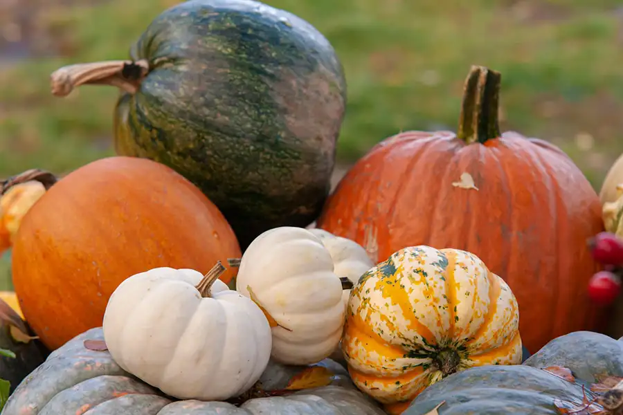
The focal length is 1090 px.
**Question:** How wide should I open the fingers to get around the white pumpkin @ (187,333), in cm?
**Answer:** 9.7 centimetres

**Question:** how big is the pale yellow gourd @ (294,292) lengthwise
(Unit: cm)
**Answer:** 8.4 centimetres

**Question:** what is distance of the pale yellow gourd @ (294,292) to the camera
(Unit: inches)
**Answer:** 25.4 inches

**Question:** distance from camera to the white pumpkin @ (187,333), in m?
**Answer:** 0.613 metres

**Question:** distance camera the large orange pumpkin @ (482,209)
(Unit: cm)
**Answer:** 81.7 centimetres

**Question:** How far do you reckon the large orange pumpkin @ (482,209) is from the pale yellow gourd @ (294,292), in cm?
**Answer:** 22.7 centimetres

